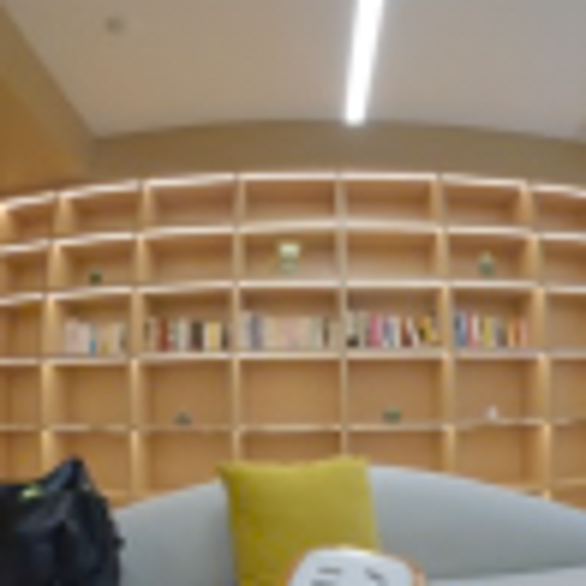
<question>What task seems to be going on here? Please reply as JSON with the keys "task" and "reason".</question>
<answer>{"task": "unclear", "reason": "The view shows a room with furniture, and nothing is visibly being grasped or moved."}</answer>
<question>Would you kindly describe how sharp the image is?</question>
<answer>The image is quite blurry and low in resolution, so fine details are hard to make out.</answer>
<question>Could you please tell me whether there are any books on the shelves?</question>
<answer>Yes, there is a row of books on the shelves.</answer>
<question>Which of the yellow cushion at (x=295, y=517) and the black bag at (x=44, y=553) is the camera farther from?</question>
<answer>yellow cushion</answer>
